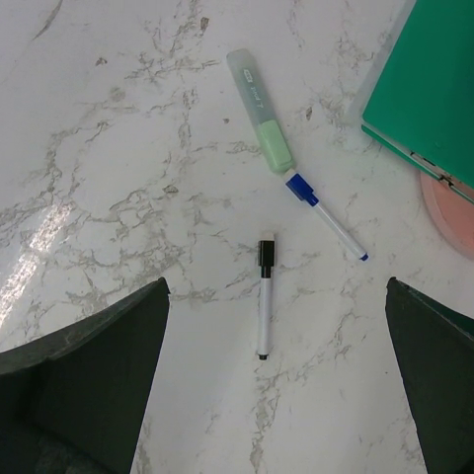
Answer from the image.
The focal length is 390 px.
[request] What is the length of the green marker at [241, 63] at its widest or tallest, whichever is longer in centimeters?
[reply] Approximately 12.2 cm
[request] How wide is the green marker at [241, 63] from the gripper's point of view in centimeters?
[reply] Approximately 2.3 cm
